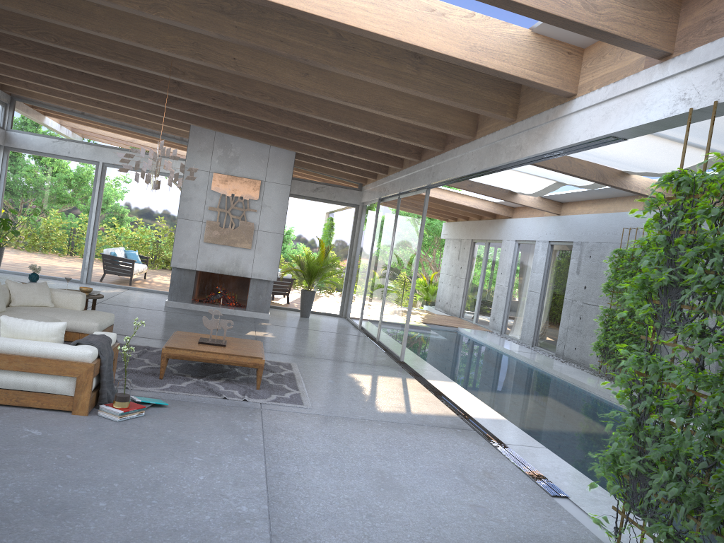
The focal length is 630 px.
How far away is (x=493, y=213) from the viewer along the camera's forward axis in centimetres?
1681

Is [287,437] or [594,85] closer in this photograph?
[594,85]

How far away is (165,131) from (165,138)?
54 cm

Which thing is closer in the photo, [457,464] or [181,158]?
[457,464]

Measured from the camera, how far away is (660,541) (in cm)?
344

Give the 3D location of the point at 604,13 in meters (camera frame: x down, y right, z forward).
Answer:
(-1.58, 1.49, 3.85)

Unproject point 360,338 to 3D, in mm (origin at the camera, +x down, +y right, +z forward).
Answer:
(1252, -20, 11753)

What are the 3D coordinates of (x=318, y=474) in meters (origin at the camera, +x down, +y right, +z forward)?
(1.44, -0.31, 4.45)

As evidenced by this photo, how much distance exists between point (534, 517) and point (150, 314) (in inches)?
317

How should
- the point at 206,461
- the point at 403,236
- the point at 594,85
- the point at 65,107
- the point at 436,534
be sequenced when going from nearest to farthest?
the point at 436,534, the point at 206,461, the point at 594,85, the point at 403,236, the point at 65,107

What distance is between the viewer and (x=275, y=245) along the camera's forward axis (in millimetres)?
12341

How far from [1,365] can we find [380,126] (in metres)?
5.38

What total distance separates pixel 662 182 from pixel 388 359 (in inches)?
257

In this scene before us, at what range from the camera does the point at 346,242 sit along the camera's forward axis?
14761 mm

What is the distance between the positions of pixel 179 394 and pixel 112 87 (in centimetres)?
613

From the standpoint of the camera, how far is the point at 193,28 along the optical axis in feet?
18.8

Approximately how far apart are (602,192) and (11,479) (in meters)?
11.0

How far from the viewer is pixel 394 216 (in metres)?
11.7

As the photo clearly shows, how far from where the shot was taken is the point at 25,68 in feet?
31.9

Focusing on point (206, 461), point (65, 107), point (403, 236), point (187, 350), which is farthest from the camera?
point (65, 107)

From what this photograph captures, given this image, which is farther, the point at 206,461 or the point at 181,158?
the point at 181,158

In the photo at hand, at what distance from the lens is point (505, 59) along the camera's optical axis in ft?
16.3

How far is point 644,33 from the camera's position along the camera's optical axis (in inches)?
154
